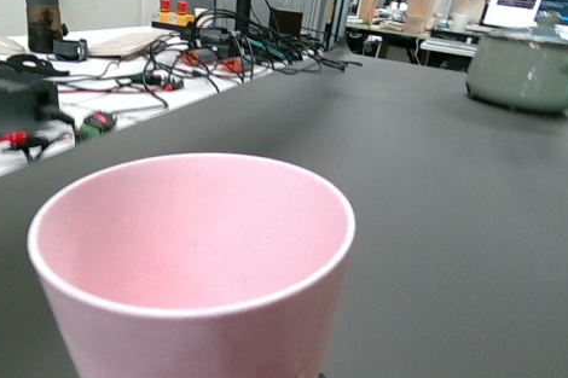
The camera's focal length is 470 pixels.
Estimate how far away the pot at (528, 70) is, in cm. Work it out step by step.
True size ≈ 22.1 cm
Edge pixels: (525, 110), (549, 13)
Size in pixels = √((549 - 525)² + (110 - 13)²) = 100 px
Distance = focal length · true size / size in pixels = 470 · 22.1 / 100 = 103.9 cm
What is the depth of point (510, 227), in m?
0.47
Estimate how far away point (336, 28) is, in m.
1.60
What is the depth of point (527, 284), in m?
0.38
